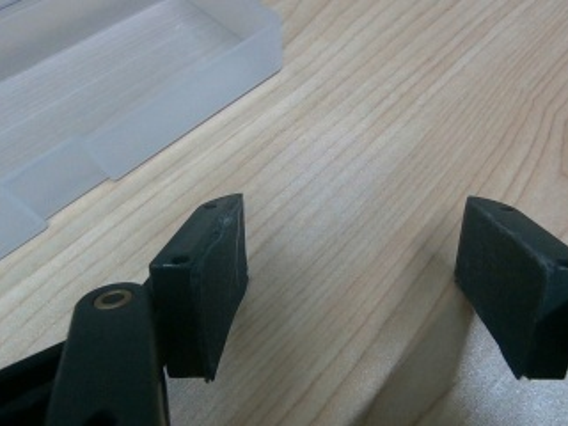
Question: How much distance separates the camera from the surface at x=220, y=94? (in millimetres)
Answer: Roughly 134mm.

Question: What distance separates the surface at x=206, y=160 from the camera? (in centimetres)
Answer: Roughly 12.8cm.

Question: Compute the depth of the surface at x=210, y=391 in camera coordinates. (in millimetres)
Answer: Roughly 95mm.

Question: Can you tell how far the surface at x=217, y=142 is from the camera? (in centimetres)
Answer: Roughly 13.1cm.

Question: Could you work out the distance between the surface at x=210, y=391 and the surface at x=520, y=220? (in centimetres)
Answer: Roughly 8.1cm.

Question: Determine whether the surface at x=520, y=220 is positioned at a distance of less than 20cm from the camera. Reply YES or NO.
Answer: YES.

